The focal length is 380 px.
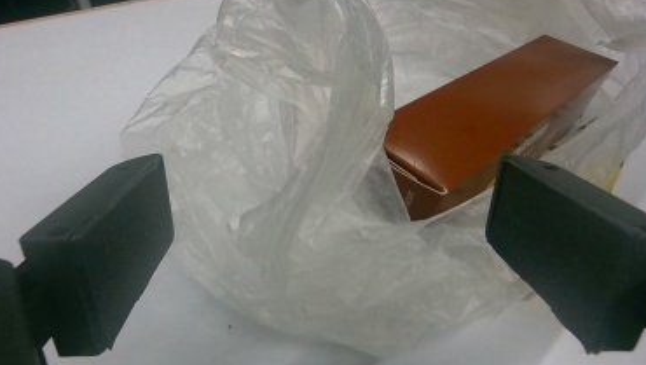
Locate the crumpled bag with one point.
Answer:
(285, 175)

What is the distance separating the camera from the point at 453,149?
16.2cm

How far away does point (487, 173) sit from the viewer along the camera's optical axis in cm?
16.8

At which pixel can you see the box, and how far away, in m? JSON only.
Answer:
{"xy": [496, 117], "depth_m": 0.182}

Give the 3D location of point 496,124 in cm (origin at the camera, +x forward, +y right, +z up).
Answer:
(17.8, 8.0, 2.7)

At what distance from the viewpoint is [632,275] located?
0.069 metres

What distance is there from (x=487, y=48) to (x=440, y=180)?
0.210 metres

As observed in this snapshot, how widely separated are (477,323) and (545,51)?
6.92 inches

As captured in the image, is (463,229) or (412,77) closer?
(463,229)

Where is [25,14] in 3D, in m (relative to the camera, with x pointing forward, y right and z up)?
(1.319, -1.089, 0.614)

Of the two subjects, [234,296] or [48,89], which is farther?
[48,89]

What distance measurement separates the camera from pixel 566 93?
0.677 feet

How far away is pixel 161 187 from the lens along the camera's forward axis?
0.091 m

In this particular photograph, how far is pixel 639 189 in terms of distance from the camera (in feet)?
0.795

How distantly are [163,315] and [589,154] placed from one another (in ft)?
0.630

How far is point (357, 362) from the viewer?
14.9 centimetres

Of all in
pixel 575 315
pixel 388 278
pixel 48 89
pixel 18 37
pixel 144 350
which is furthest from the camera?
pixel 18 37

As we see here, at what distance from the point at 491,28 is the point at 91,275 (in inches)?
12.82

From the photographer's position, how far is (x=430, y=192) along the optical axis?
14.8 cm
